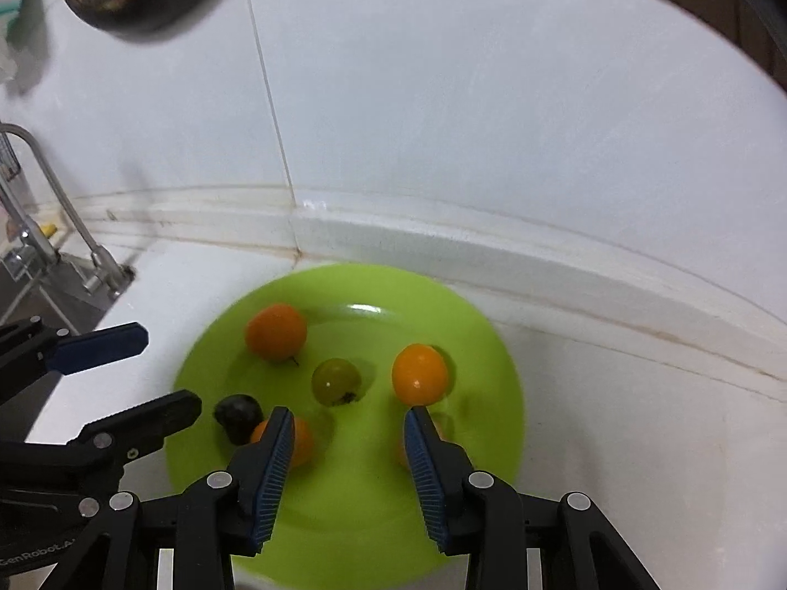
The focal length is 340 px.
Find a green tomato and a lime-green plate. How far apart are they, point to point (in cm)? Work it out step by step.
Green tomato: pixel (336, 382), depth ≈ 19.5 cm
Lime-green plate: pixel (484, 329), depth ≈ 20.6 cm
Offset in the image plane ≈ 9.8 cm
Depth offset = 20.6 − 19.5 = 1.1 cm
Total distance = √(offset in the image plane² + depth offset²) = √(9.8² + 1.1²) = 9.9 cm
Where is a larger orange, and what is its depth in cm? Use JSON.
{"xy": [276, 332], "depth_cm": 20.5}
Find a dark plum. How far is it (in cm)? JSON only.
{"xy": [237, 414], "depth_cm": 17.9}
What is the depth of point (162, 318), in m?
0.276
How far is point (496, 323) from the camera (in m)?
0.232
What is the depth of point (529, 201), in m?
0.197
